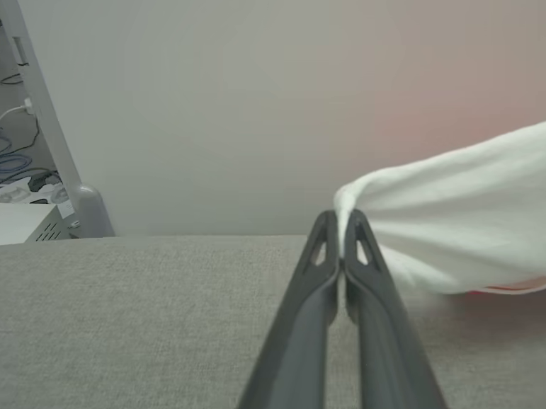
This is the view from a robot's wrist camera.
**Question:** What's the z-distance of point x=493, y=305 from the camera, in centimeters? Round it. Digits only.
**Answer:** 23

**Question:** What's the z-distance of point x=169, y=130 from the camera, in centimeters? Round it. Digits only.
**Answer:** 49

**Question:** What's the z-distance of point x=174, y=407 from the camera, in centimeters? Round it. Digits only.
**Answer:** 19

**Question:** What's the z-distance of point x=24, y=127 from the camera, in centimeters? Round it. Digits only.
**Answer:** 129

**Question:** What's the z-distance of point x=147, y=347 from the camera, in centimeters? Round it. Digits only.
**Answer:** 22

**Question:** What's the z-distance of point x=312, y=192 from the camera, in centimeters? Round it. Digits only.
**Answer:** 52

